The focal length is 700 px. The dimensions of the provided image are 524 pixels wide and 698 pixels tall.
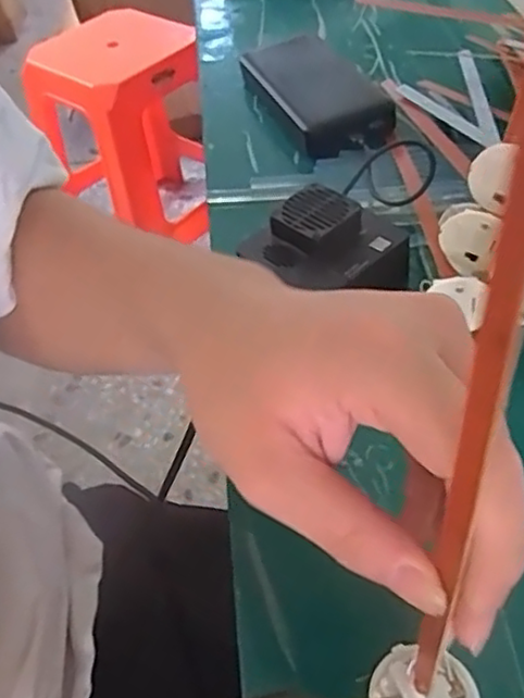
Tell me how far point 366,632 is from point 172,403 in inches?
43.33

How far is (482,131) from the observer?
1.493 feet

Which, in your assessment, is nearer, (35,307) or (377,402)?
(377,402)

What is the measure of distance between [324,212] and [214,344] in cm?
19.9

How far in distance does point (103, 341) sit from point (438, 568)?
0.577 feet

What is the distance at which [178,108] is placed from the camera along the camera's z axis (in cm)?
196.7

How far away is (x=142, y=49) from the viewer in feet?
4.667

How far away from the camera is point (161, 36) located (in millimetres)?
1421

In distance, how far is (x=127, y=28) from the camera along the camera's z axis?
1.463 meters

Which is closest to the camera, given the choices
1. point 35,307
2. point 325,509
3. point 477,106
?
point 325,509

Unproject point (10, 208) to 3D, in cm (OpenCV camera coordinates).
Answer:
(-11.6, -6.5, 32.4)

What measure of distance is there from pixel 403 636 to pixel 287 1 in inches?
26.39

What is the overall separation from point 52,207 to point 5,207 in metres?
0.041

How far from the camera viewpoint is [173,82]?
1.338m

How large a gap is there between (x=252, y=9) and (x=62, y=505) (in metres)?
0.566

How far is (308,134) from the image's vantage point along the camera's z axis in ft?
1.662

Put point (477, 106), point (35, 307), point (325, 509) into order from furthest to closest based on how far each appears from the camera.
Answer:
1. point (477, 106)
2. point (35, 307)
3. point (325, 509)

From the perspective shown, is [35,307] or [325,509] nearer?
[325,509]

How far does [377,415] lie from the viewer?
0.589 feet

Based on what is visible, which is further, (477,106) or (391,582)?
(477,106)

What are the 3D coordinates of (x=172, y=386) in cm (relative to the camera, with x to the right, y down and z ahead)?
(-17.3, 7.1, 137.1)

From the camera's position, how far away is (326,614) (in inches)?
11.23

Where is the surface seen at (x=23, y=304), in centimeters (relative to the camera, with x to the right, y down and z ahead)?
(-11.3, -2.1, 33.6)
